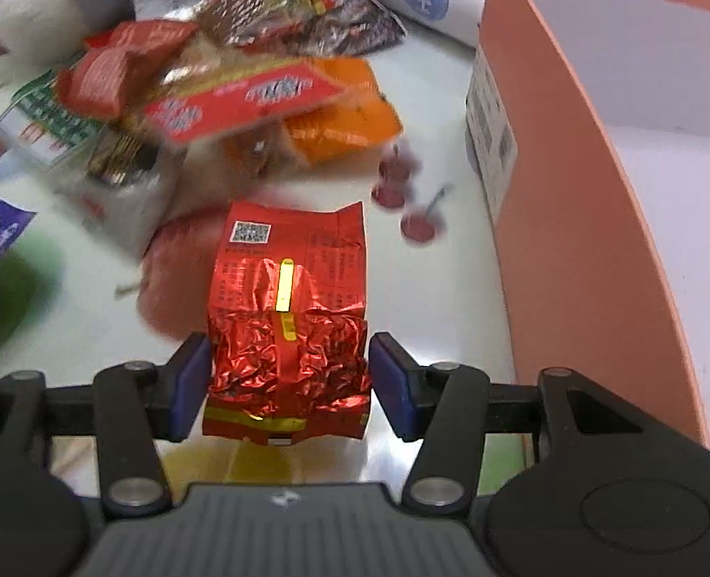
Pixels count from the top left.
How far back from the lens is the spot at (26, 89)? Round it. 32 cm
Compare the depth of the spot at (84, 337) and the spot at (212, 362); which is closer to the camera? the spot at (212, 362)
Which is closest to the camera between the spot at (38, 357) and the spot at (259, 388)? the spot at (259, 388)
